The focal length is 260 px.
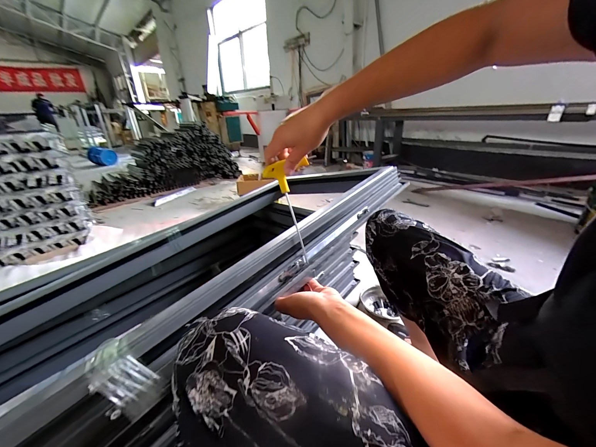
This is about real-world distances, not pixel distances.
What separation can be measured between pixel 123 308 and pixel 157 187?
199.4cm

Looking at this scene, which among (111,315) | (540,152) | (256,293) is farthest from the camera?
(540,152)

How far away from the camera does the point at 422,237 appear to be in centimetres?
53.8

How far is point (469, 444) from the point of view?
20.2 centimetres

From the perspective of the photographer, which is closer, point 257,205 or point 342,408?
point 342,408

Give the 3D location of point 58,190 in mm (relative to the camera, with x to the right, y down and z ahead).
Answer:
(-1357, -188, 1446)

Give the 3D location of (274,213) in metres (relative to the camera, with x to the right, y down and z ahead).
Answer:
(-0.108, -0.046, 1.138)

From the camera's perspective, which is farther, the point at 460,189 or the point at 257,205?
the point at 460,189

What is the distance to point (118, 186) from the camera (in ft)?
7.549

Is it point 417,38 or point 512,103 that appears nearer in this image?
point 417,38

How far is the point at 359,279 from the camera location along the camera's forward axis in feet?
3.475

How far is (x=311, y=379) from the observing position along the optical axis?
235 mm

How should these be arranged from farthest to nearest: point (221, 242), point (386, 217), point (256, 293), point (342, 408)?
1. point (221, 242)
2. point (386, 217)
3. point (256, 293)
4. point (342, 408)

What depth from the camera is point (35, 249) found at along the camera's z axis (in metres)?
1.454

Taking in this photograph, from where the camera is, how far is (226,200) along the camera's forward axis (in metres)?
2.355

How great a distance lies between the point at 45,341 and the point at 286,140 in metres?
0.895

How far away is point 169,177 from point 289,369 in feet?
9.068

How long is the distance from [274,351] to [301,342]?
1.29 inches

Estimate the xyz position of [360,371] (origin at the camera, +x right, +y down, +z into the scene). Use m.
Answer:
(0.063, 0.151, 0.260)

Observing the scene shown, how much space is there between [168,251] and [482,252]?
1506 mm

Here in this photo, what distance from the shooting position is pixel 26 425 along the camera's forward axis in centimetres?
24.8

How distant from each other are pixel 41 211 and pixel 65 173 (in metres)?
0.246

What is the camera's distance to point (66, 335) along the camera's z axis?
2.466 feet
